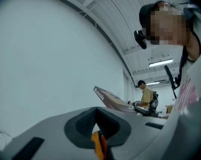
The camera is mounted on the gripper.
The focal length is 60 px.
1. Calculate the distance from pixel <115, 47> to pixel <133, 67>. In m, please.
1.836m
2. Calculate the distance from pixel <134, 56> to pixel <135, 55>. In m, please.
0.085m
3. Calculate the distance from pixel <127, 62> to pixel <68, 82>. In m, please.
2.538m
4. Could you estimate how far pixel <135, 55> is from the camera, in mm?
2062mm
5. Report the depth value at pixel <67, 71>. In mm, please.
577mm
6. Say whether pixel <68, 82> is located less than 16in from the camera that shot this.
nope
